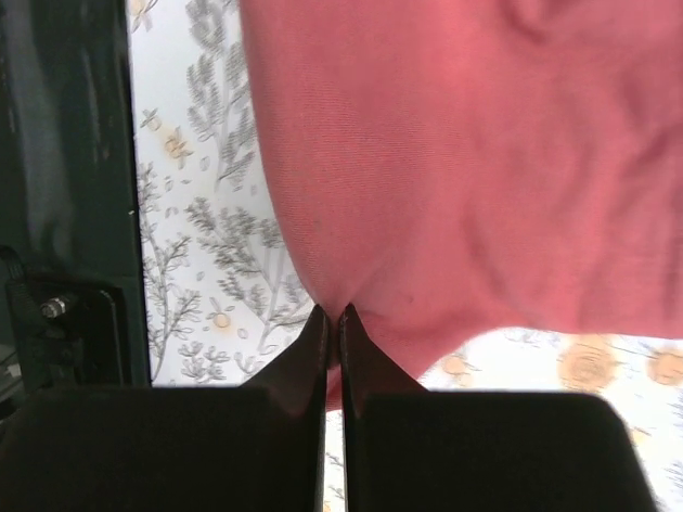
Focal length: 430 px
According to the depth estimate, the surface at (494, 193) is 19.1 centimeters from the camera.
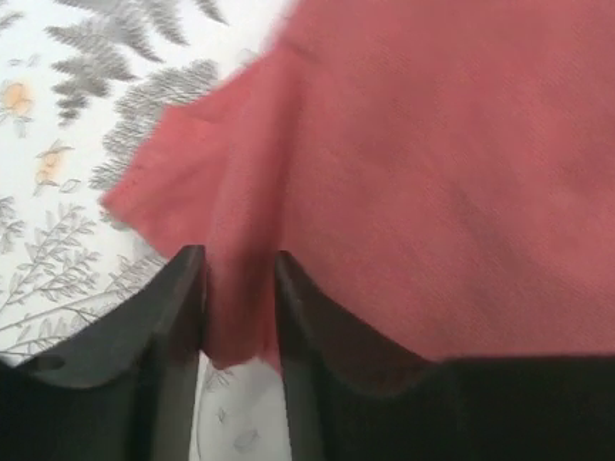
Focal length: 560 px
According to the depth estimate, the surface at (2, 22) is 25.3 centimeters from the camera.
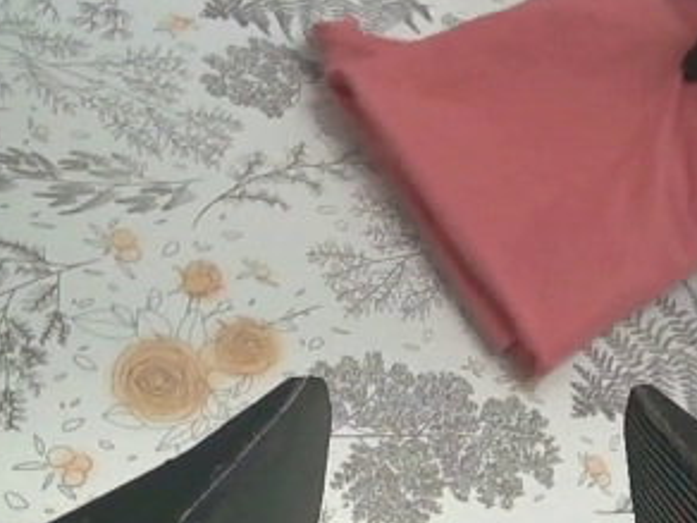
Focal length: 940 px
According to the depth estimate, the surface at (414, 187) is 49.2 centimeters from the camera.
